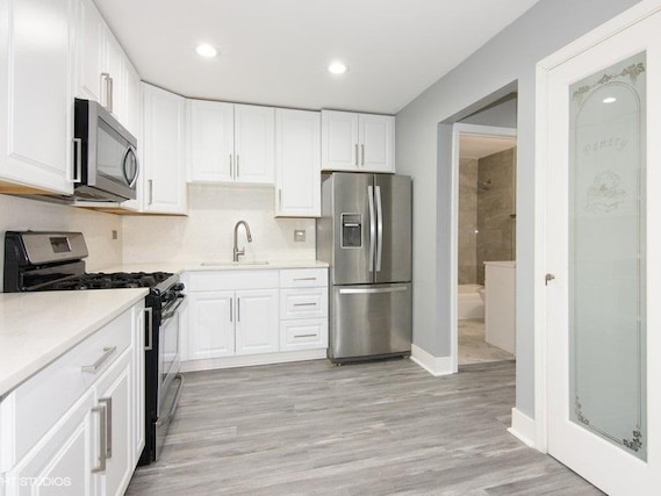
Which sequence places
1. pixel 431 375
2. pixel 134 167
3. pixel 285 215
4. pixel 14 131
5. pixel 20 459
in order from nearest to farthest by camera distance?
pixel 20 459
pixel 14 131
pixel 134 167
pixel 431 375
pixel 285 215

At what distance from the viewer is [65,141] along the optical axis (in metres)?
1.61

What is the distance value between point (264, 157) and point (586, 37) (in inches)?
104

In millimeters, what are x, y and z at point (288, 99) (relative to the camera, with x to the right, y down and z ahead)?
(-383, -1379, 3398)

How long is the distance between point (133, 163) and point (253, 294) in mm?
1491

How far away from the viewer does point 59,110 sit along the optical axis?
5.16 feet

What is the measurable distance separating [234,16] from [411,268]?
96.4 inches

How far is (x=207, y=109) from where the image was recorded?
340cm

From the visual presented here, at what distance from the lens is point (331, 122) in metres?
3.63

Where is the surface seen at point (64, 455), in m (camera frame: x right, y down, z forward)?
(-0.70, 0.55, 0.99)

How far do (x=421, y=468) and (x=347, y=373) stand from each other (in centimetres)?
137

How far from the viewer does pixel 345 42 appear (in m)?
2.41

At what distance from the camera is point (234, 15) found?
2.14 meters

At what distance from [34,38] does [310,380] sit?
2.65 metres

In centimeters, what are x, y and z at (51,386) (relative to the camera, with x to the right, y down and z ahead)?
(-70, 35, 94)

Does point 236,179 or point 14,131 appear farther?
point 236,179

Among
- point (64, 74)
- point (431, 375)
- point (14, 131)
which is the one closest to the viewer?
point (14, 131)

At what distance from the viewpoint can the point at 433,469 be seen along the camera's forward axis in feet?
5.96

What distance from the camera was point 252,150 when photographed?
139 inches

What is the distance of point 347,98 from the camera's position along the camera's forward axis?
336 cm

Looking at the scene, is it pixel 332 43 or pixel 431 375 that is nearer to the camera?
pixel 332 43

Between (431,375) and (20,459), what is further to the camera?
(431,375)

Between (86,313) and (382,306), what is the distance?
2.52m
